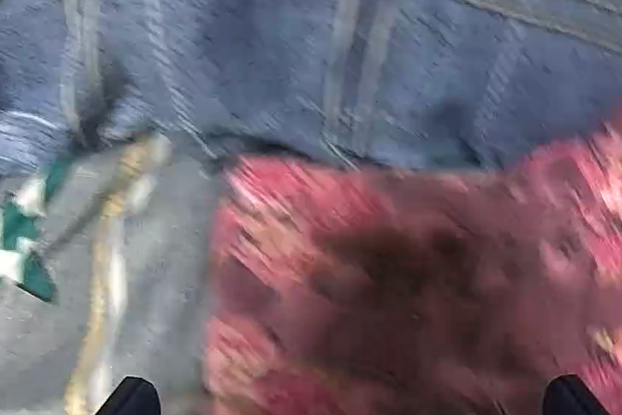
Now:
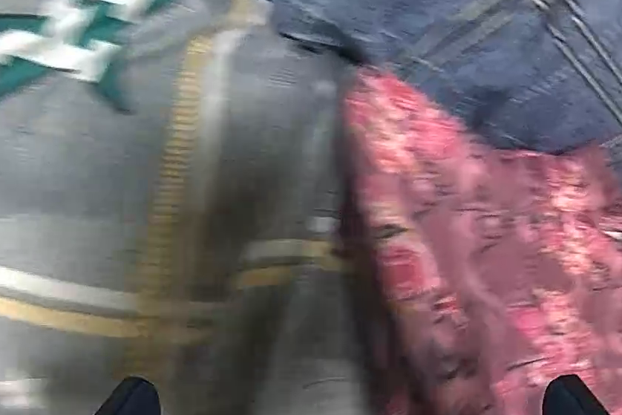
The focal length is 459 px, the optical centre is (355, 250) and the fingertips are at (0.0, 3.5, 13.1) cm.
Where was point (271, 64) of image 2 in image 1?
[185, 197]
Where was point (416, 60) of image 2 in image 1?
[342, 119]
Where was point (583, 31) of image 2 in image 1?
out of view
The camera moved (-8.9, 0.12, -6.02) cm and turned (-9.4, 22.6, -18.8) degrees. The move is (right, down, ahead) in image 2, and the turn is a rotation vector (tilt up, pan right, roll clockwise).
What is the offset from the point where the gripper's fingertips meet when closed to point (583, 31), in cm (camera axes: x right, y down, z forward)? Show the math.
In image 1: out of view, so can't triangulate
Depth by eye ≈ 20.4 cm
Right of the camera ≈ 12.3 cm
Down from the camera ≈ -11.8 cm
Offset = (right, down, depth) − fingertips = (12.3, -11.8, 20.4) − (0.0, 3.5, 13.1) = (12.3, -15.3, 7.3) cm
If I closed now, would that point be between the fingertips? no
